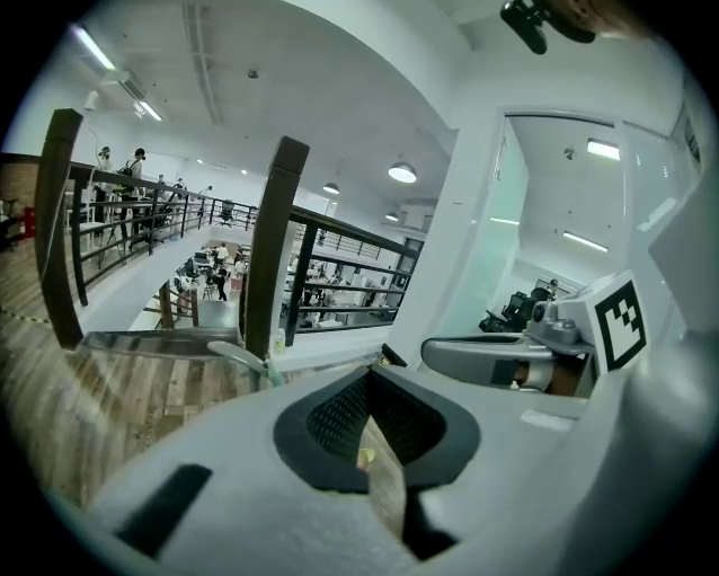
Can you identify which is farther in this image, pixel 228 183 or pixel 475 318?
pixel 228 183

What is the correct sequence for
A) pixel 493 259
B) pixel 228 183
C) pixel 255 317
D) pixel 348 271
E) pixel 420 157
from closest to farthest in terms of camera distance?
pixel 255 317
pixel 493 259
pixel 420 157
pixel 228 183
pixel 348 271

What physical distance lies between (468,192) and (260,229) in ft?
4.481

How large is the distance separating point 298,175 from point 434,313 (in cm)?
123.5

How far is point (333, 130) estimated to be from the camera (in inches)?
120.79

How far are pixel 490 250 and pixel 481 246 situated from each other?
0.219 meters

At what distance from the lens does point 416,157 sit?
129.15 inches

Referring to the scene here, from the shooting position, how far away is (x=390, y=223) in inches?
241.66

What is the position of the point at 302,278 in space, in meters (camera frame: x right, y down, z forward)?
(-0.338, -0.053, 0.985)

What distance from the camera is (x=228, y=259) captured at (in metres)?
5.017

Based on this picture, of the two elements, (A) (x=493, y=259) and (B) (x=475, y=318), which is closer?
(A) (x=493, y=259)

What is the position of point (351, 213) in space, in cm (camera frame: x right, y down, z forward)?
(-31.4, -268.1, 582.6)

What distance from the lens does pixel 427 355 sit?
13.7 centimetres

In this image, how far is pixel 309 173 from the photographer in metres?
4.647

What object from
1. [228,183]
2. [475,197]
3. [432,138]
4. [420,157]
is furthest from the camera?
[228,183]

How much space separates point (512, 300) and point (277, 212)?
564.0 cm

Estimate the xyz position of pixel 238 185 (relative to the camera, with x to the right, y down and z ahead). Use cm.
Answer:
(-387.7, -322.9, 428.0)

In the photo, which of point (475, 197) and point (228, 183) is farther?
point (228, 183)

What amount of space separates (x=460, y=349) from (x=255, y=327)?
41.19 inches

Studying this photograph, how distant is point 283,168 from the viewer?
64.9 centimetres

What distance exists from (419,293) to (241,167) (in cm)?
585.2

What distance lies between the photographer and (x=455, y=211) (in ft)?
3.598

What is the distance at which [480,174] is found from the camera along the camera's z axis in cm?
93.2
